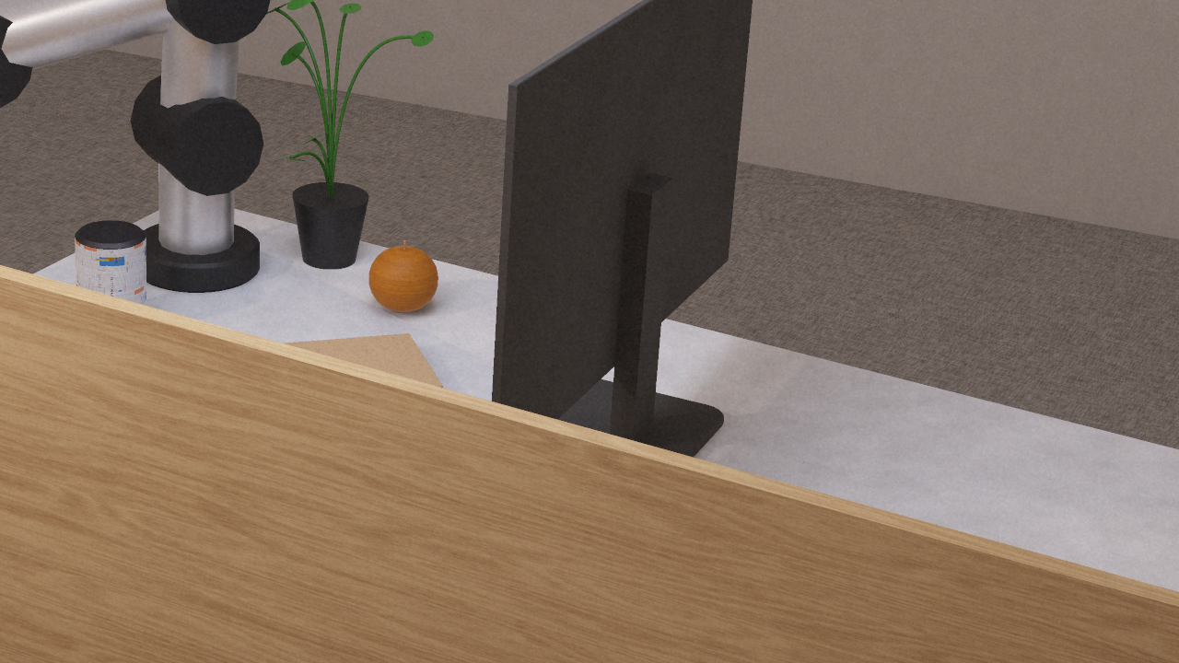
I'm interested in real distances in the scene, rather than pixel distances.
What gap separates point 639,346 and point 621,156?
7.91 inches

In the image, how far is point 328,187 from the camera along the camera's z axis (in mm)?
2847

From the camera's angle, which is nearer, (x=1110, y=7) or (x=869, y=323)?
(x=869, y=323)

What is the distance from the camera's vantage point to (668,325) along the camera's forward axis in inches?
109.46

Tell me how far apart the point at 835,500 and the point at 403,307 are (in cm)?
105.8

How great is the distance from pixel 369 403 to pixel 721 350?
0.89m

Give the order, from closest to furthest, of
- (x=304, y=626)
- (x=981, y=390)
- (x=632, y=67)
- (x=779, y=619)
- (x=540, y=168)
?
(x=779, y=619) → (x=304, y=626) → (x=540, y=168) → (x=632, y=67) → (x=981, y=390)

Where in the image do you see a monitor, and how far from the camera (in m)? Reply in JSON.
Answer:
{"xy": [618, 215], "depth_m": 2.363}

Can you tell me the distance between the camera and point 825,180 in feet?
18.46

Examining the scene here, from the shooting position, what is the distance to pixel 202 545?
202.7 centimetres

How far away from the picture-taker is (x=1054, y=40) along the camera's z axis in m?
5.36

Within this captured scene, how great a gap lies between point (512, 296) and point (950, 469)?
0.57 metres

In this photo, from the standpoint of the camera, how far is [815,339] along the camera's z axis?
4.81 metres

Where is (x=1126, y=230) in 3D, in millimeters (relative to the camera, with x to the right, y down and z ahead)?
(1177, -221, 5457)

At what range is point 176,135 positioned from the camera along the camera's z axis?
269.2 centimetres

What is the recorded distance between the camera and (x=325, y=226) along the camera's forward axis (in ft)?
9.29

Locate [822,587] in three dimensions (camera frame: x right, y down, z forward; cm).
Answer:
(16.6, 18.2, 177.3)

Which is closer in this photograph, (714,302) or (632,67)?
(632,67)
